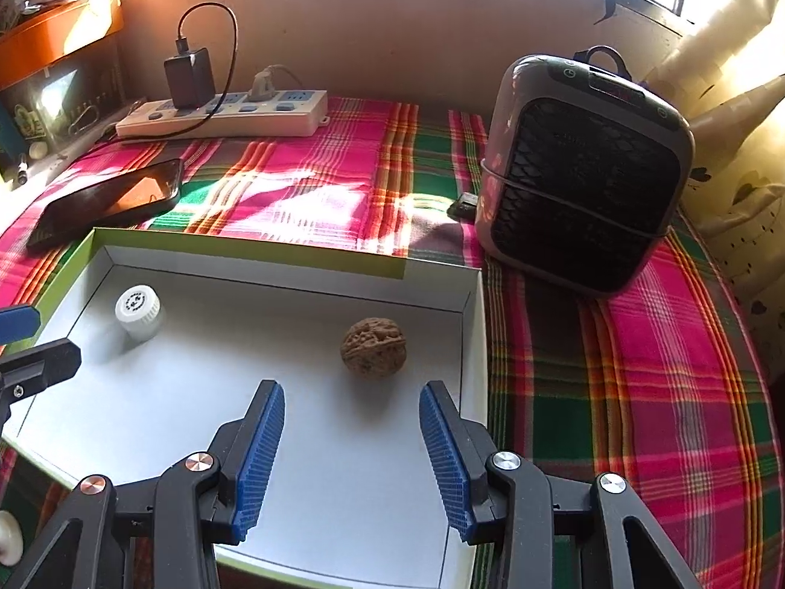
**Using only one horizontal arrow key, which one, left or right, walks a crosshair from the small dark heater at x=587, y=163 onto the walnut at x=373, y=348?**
left

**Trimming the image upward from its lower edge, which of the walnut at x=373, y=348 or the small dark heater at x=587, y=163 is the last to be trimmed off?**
the small dark heater

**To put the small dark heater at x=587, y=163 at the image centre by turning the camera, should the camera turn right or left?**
right

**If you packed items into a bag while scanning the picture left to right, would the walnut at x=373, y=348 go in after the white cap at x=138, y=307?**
yes

